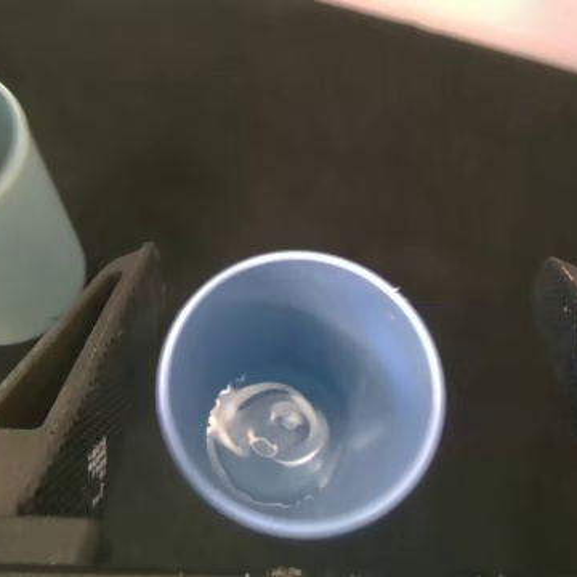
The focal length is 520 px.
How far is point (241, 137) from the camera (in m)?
0.302
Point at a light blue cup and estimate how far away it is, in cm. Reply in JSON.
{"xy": [302, 387], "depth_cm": 23.5}
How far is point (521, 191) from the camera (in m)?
0.318
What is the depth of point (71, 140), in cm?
28.4
